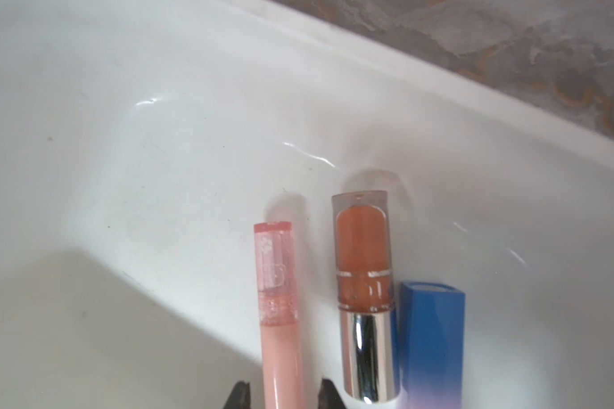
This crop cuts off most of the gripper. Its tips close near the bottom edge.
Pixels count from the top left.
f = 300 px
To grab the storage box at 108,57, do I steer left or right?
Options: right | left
left
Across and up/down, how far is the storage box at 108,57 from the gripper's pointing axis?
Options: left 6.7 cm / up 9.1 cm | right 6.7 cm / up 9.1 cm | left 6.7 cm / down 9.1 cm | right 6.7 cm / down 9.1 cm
left 6.7 cm / up 9.1 cm
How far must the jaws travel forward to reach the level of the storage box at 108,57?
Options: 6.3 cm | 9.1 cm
6.3 cm
